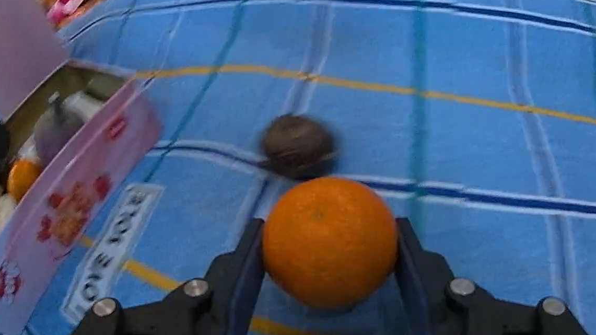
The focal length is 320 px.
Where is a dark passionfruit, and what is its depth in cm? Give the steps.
Position in the image: (299, 145)
Endpoints: (258, 147), (337, 147)
Apparent size = 337 - 258 = 79 px
True size ≈ 4.0 cm
Distance from the camera = focal length * true size / apparent size = 320 * 4.0 / 79 = 16.2 cm
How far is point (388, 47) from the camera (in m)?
0.227
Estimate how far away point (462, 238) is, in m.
0.133
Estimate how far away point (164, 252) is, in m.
0.139
